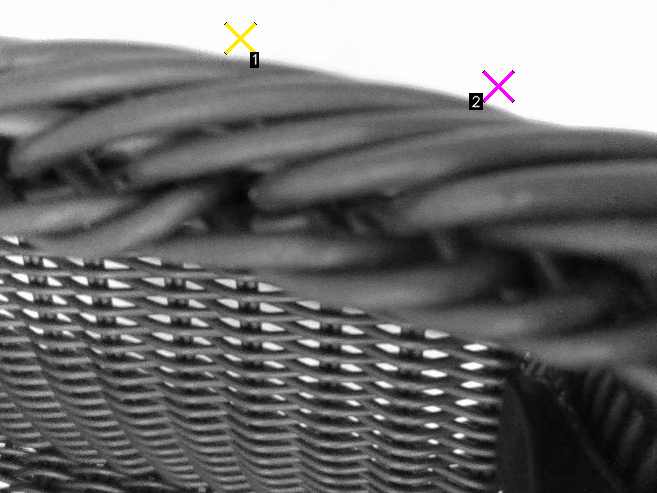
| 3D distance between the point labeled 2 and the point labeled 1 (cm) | 9.1 |
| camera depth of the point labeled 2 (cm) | 19.0 |
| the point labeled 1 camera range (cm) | 22.1 |
